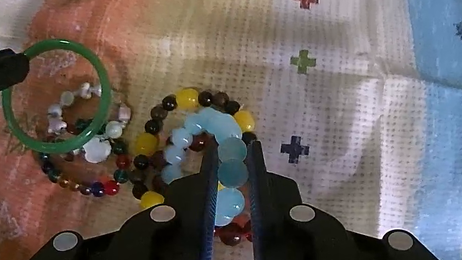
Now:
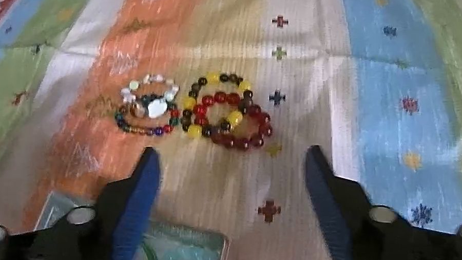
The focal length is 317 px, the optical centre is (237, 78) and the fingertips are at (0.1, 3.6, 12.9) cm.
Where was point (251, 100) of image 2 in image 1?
[252, 150]
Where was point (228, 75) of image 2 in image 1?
[214, 95]
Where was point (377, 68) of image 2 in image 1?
[453, 101]
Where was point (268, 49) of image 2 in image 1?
[285, 52]
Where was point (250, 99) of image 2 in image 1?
[250, 148]
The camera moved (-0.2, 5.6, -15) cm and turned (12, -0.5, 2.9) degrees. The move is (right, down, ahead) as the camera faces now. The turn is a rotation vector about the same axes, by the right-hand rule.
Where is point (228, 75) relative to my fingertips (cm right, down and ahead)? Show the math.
Same point in image 1: (214, 95)
Lens distortion: small
Without the rotation = (214, 95) rotated by (-12, 0.5, -2.9) degrees = (219, 164)
Parallax in y = 164 − 75 = 89 px
Pixels from centre = 164 − 78 = 86 px
Depth = (focal length × move down − pixels from centre × move ahead) ÷ parallax = (317 × 5.6 − 86 × (-15)) ÷ 89 = (1775.2 − (-1290)) ÷ 89 = 3065.2 ÷ 89 = 34.4 cm
Right of the camera = (x − centre x) × depth ÷ focal length = (228 − 237) × 34.4 ÷ 317 = -1.0 cm
Down from the camera = (y − centre y) × depth ÷ focal length = (75 − 78) × 34.4 ÷ 317 = -0.3 cm
From the fingertips = (right, down, depth) − fingertips = (-1.0, -0.3, 34.4) − (0.1, 3.6, 12.9) = (-1.1, -3.9, 21.5) cm
Between the fingers? no
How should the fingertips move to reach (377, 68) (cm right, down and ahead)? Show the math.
Same point in image 1: (453, 101)
Lens distortion: too large to triangulate
Depth by eye ≈ 32.4 cm
Right of the camera ≈ 15.4 cm
Down from the camera ≈ -1.2 cm
From the fingertips = (right, down, depth) − fingertips = (15.4, -1.2, 32.4) − (0.1, 3.6, 12.9) = (15.3, -4.8, 19.5) cm
Between the fingers? no
